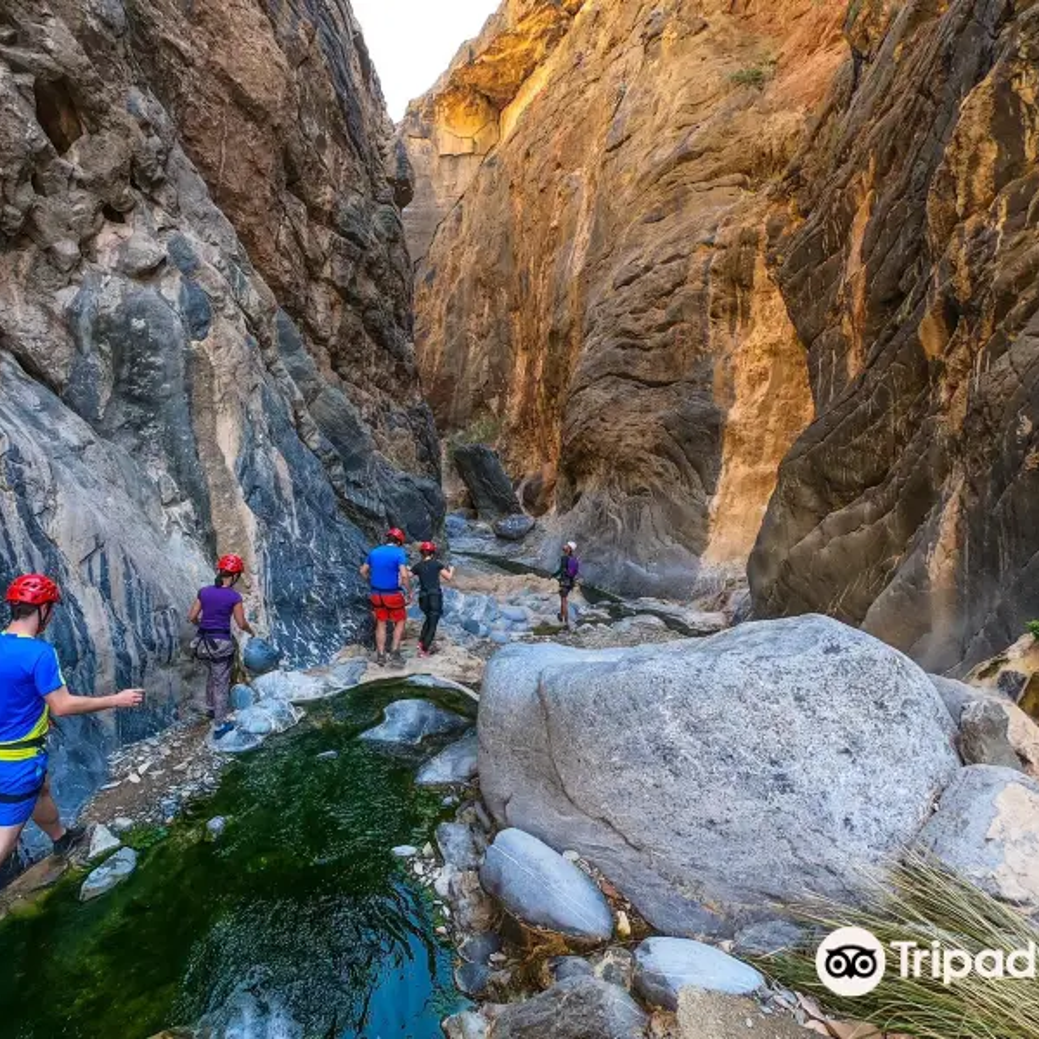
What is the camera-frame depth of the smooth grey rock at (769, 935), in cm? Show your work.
Edges: (733, 949), (806, 931)
Physical span across the line of sight ≈ 34.0 cm
Span in pixels = √((806 − 733)² + (949 − 931)²) = 75 px
Focal length ≈ 630 px
Distance from the camera = focal length × physical span / span in pixels = 630 × 34.0 / 75 = 285.6 cm
